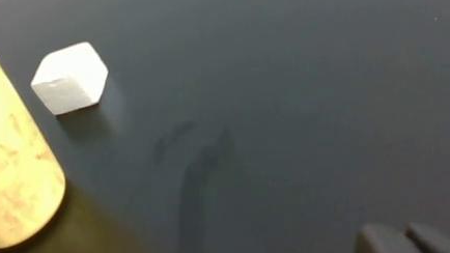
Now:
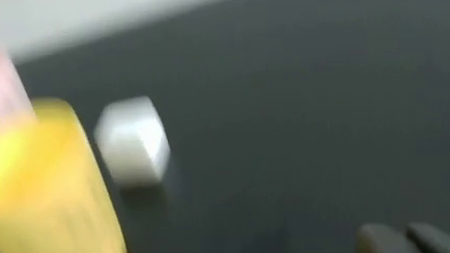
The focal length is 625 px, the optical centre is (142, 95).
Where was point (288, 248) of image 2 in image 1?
[230, 142]
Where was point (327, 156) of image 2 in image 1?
[265, 41]
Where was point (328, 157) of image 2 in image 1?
[266, 41]
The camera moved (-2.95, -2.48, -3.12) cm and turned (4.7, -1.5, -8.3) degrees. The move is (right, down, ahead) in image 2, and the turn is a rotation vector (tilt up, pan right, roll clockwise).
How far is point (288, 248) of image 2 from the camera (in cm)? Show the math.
Match in image 1: (230, 142)
Lens distortion: small
Corrected for the turn = (230, 142) rotated by (-4.7, 1.5, 8.3) degrees = (236, 208)
Shift in x = 236 - 288 = -52 px
Pixels from centre = 236 - 142 = 94 px
Depth = (focal length * move right - pixels from centre * move ahead) / shift = (625 * (-2.95) - 94 * (-3.12)) / (-52) = (-1843.75 - (-293.28)) / (-52) = -1550.47 / (-52) = 29.8 cm
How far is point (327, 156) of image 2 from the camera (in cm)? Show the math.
Match in image 1: (265, 41)
Lens distortion: small
Corrected for the turn = (265, 41) rotated by (-4.7, 1.5, 8.3) degrees = (285, 112)
Shift in y = 112 - 156 = -44 px
Pixels from centre = 112 - 95 = 17 px
Depth = (focal length * move down - pixels from centre * move ahead) / shift = (625 * (-2.48) - 17 * (-3.12)) / (-44) = (-1550 - (-53.04)) / (-44) = -1496.96 / (-44) = 34.0 cm
